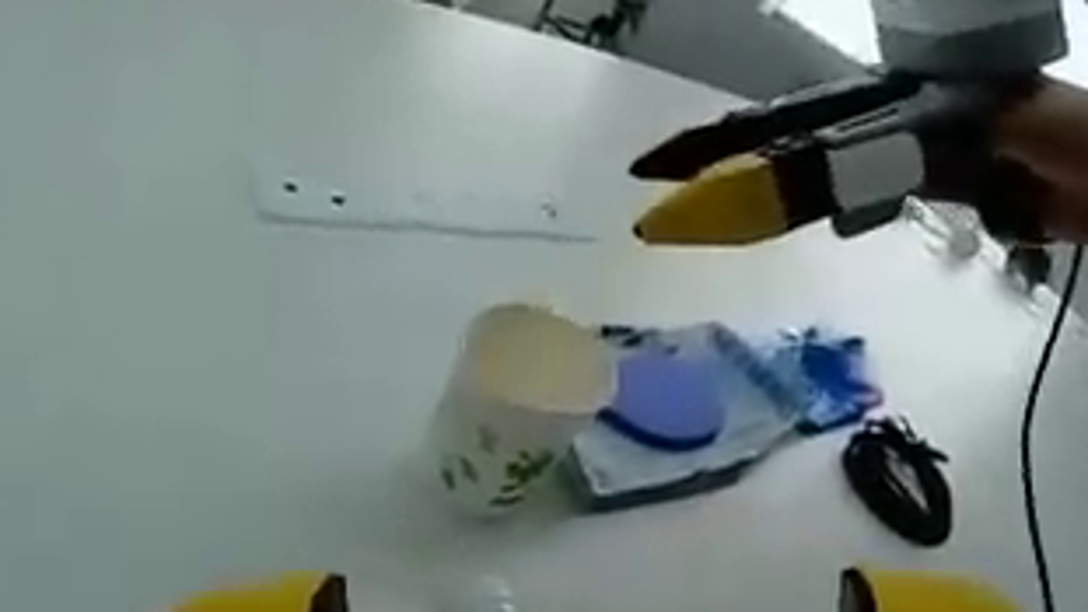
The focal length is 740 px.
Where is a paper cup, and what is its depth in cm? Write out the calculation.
Location: (537, 375)
Edges: (473, 511), (559, 319)
Apparent size = √((559 - 473)² + (511 - 319)²) = 210 px
Actual size ≈ 9.3 cm
Depth = focal length · actual size / apparent size = 740 · 9.3 / 210 = 32.8 cm
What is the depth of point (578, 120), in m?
0.89
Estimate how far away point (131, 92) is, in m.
0.46
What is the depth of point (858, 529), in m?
0.44
